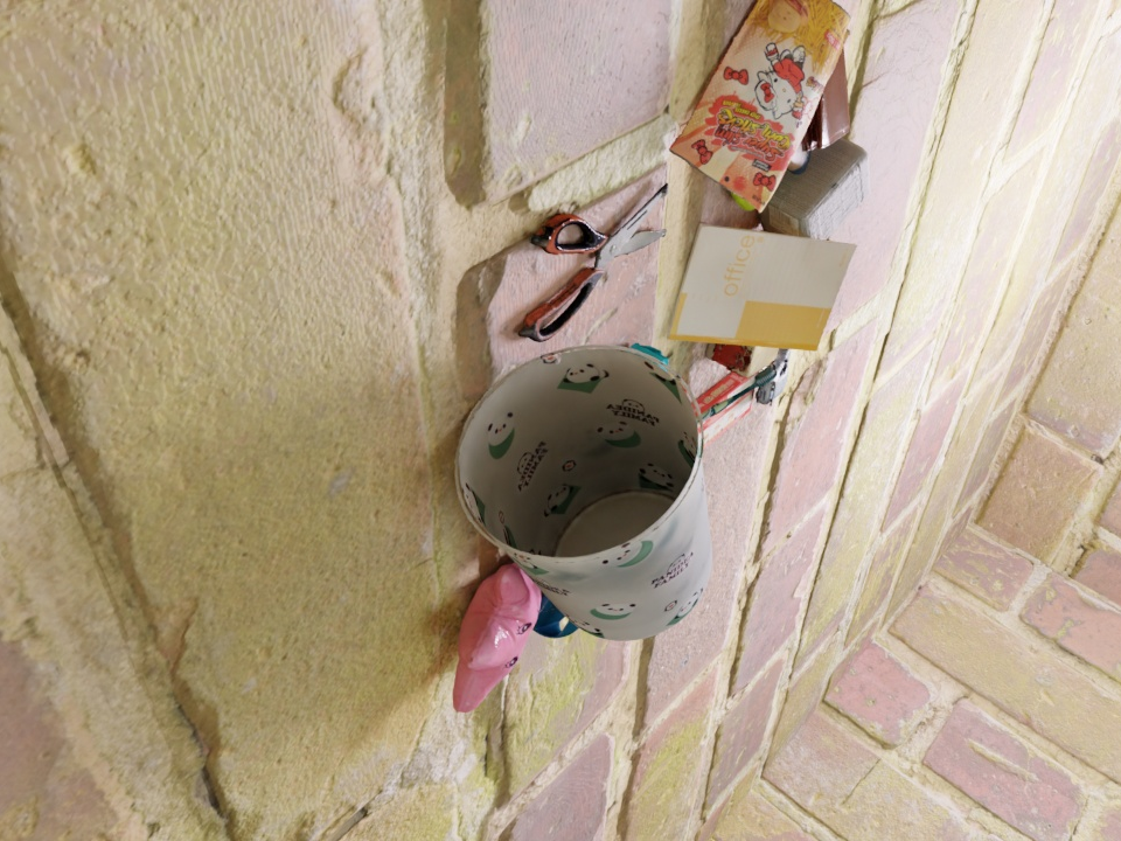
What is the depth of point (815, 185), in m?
1.225
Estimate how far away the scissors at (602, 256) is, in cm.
103.2
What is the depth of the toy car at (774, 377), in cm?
150.4
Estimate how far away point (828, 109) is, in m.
1.159
